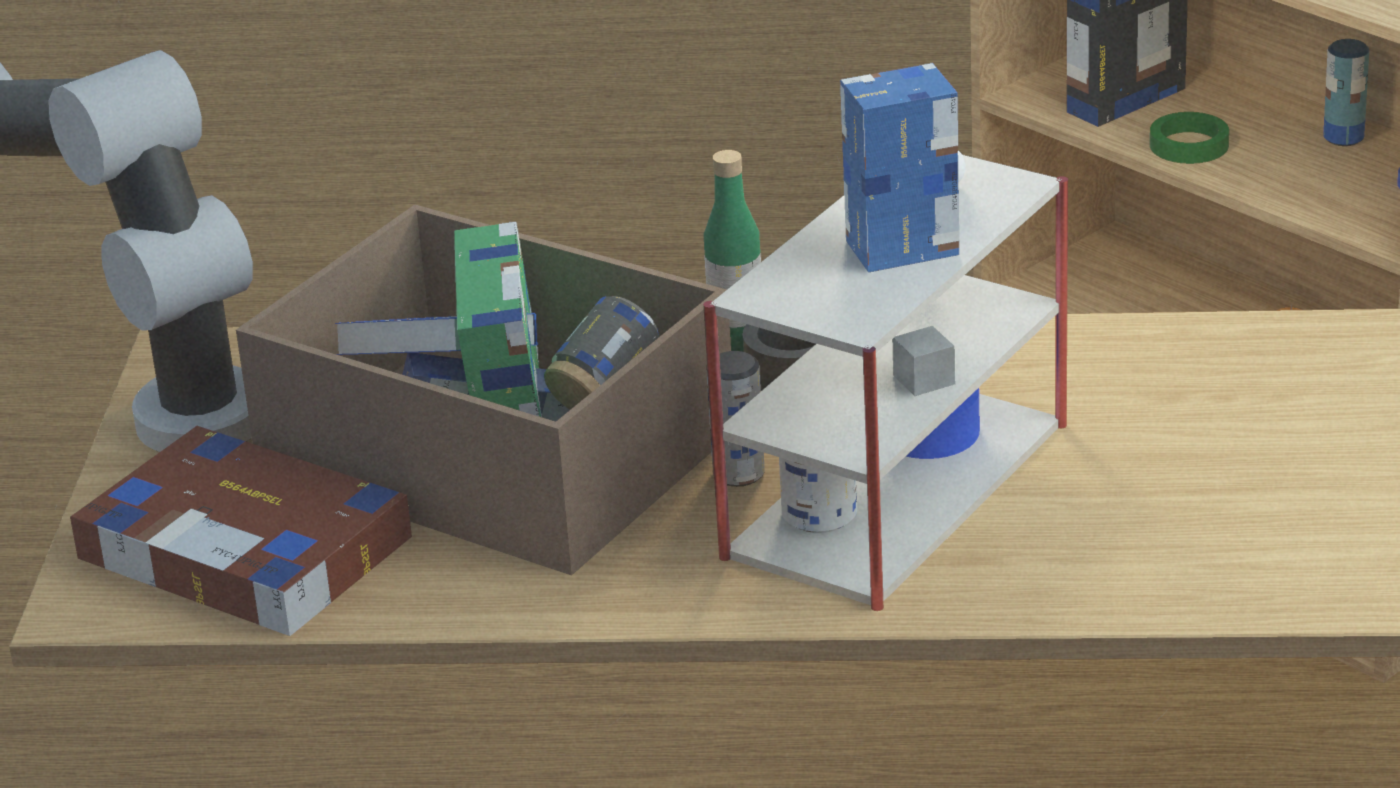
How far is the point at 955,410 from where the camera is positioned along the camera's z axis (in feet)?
10.764

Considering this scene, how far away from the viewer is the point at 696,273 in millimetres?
5330

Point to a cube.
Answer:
(923,360)

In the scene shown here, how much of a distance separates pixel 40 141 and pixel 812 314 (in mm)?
901

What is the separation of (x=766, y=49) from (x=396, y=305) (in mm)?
2649

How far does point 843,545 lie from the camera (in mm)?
3171

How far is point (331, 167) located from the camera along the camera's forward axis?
225.47 inches

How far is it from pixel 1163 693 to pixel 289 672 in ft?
3.895

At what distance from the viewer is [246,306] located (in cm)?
531.8

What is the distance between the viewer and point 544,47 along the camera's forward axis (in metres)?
6.101

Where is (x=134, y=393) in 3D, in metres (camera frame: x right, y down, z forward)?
(-0.614, -0.001, 3.512)

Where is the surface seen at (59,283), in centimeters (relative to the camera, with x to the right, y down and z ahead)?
(-107.2, -18.5, 541.9)

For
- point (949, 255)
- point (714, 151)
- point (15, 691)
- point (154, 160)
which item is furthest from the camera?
point (714, 151)

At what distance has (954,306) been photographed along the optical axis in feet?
10.758

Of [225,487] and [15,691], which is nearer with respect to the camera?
[225,487]

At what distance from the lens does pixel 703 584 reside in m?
3.145

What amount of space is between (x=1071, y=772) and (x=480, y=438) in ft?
4.278

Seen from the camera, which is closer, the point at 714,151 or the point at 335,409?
the point at 335,409
